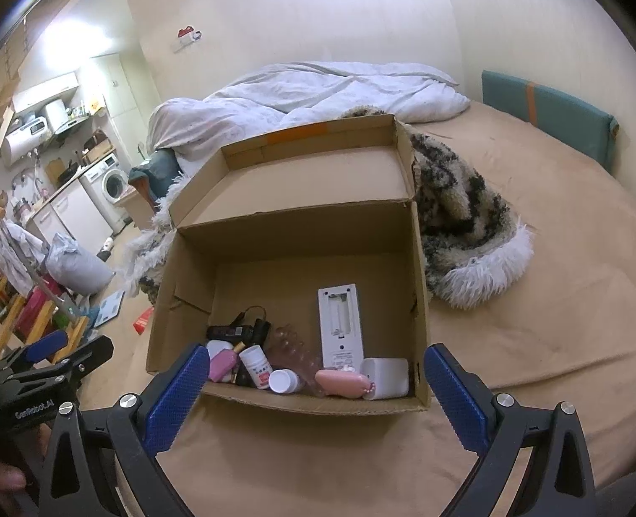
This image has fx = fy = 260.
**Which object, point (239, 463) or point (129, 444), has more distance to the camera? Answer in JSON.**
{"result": "point (239, 463)"}

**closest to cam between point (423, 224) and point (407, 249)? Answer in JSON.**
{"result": "point (407, 249)"}

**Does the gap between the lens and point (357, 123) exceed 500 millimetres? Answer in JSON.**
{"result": false}

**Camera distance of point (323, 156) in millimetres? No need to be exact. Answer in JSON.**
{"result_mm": 352}

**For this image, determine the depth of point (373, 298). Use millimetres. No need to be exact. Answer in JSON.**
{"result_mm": 295}

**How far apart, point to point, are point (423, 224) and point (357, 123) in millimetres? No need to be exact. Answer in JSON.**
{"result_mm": 177}

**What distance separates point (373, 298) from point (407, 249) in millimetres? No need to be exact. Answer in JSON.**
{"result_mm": 69}

